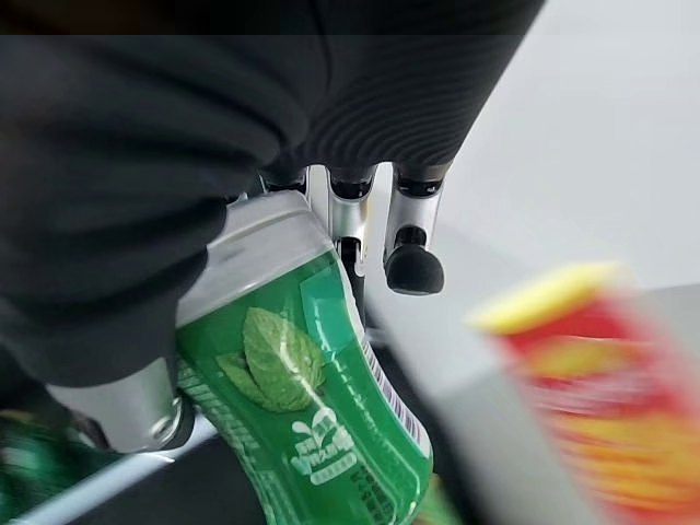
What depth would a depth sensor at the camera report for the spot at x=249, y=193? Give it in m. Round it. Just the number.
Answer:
0.11
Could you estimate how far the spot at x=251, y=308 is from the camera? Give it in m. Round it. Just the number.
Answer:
0.07
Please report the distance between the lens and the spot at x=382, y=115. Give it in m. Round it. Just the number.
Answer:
0.07
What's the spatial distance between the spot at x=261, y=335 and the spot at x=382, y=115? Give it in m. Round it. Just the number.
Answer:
0.05
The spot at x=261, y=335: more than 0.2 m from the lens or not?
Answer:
no
